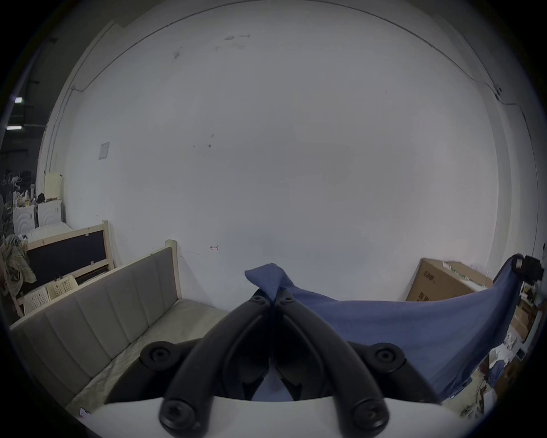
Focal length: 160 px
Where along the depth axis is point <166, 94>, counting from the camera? 73.6 cm.
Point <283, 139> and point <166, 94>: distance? 92.7 cm.
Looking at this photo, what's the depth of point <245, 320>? 7.1 cm.
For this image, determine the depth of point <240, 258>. 82.3 cm.
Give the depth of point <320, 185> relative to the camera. 72.5 cm.
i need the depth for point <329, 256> 76.8 cm.
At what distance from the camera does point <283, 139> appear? 71.3 cm.
